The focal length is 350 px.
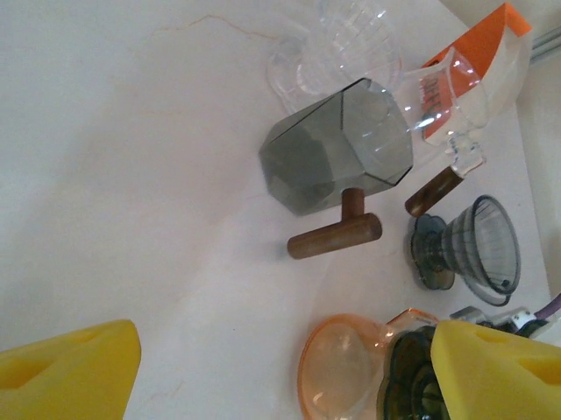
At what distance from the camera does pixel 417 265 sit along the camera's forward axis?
390mm

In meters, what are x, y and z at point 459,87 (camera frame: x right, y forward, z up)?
(0.181, 0.345, 0.124)

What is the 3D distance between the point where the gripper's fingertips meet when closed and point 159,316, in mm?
160

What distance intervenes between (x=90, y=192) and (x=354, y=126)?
17.9cm

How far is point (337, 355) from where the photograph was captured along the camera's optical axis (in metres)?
0.30

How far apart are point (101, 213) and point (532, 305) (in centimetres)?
67.0

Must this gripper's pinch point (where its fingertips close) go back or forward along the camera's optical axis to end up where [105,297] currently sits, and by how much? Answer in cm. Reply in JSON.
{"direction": "forward", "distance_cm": 11.7}

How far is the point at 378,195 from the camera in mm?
391

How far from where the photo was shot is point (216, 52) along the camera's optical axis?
298 mm

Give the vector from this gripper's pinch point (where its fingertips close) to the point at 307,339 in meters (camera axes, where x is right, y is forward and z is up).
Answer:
(0.021, 0.198, -0.075)

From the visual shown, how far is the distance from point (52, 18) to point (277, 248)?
0.23 metres

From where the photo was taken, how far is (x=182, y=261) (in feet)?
0.80

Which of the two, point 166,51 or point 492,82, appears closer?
point 166,51

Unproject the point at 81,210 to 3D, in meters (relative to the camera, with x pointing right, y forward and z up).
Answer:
(-0.124, 0.213, -0.001)

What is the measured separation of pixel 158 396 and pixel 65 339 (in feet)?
0.54

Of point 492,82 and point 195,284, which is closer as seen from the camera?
point 195,284

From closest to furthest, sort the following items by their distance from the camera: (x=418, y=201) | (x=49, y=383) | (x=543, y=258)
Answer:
(x=49, y=383), (x=418, y=201), (x=543, y=258)

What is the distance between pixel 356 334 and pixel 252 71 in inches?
10.38

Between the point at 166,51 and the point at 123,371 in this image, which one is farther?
the point at 166,51

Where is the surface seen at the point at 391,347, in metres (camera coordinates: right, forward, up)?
(0.072, 0.223, -0.090)

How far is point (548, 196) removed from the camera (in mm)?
703

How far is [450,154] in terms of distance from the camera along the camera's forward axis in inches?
13.40

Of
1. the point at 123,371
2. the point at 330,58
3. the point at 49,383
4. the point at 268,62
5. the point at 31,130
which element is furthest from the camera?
the point at 330,58

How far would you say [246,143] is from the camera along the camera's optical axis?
0.30 metres

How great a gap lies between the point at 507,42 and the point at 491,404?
503 mm

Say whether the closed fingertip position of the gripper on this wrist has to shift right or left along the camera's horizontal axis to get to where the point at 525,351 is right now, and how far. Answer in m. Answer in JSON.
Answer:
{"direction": "right", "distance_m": 0.050}

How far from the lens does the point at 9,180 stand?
19.4 centimetres
